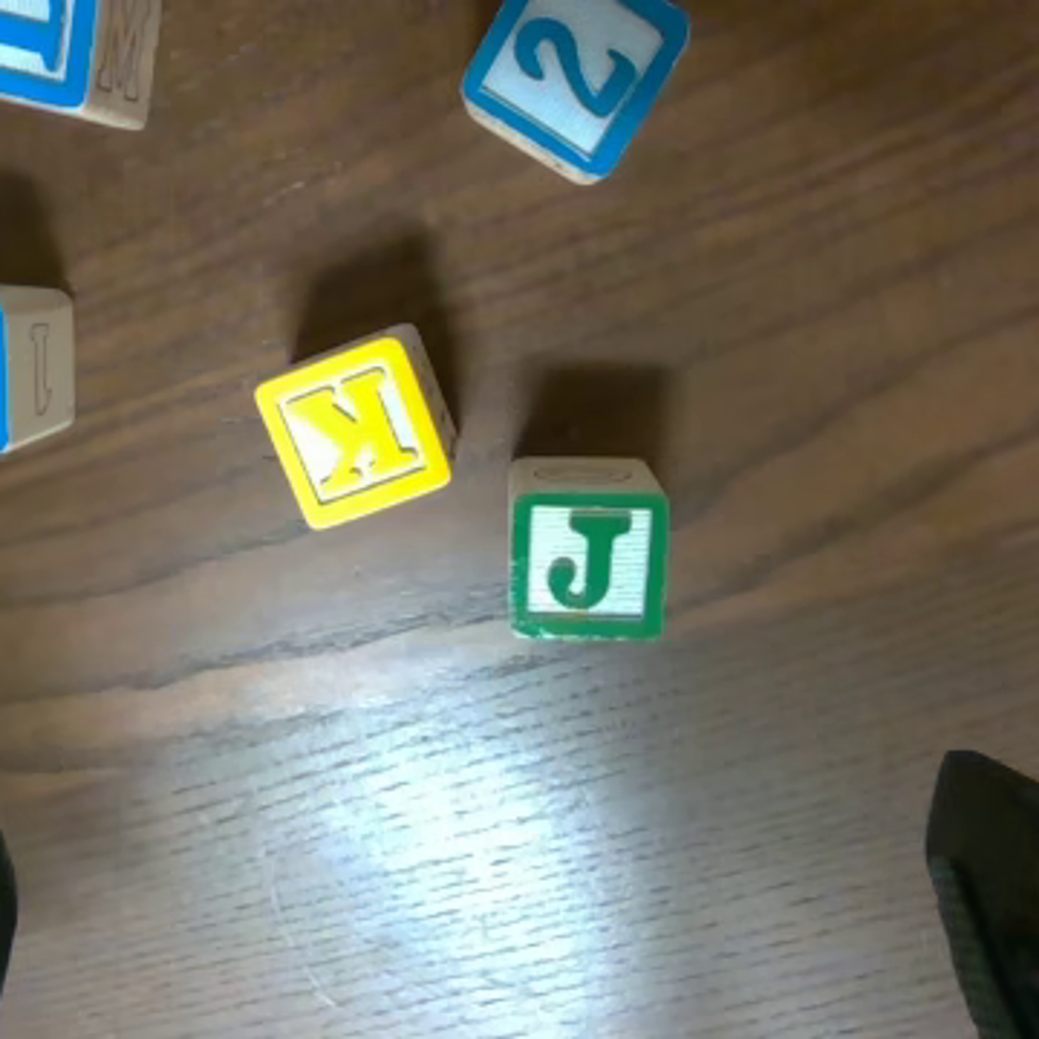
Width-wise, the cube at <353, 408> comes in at 3cm.
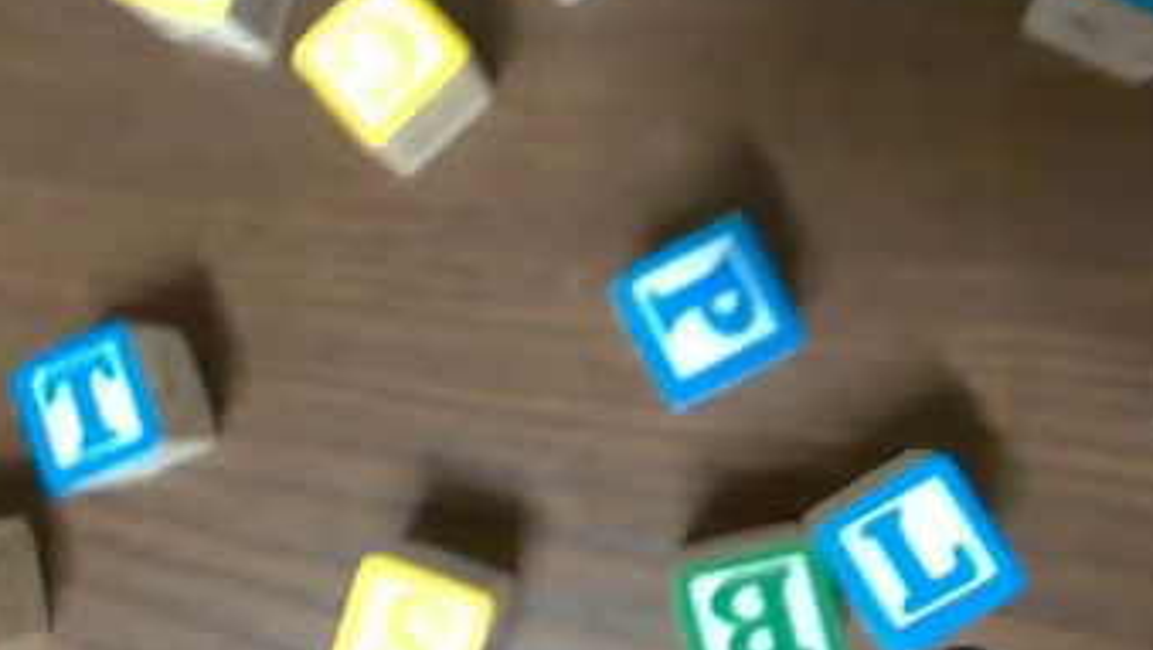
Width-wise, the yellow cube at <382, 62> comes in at 4cm.
